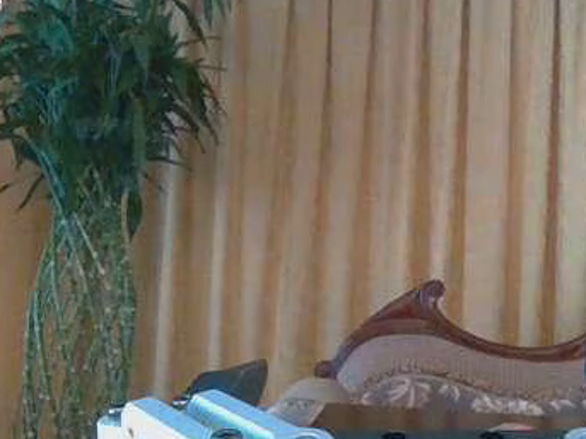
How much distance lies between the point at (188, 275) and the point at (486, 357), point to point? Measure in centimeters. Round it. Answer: About 125 centimeters.
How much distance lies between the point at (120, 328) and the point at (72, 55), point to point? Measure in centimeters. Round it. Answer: About 81 centimeters.
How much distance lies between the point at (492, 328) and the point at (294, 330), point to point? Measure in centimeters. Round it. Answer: About 75 centimeters.
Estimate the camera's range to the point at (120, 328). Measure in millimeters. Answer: Depth: 2132 millimeters.
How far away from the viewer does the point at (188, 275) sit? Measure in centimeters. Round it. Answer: Depth: 269 centimeters.
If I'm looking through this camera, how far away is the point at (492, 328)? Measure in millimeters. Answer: About 2400 millimeters from the camera.
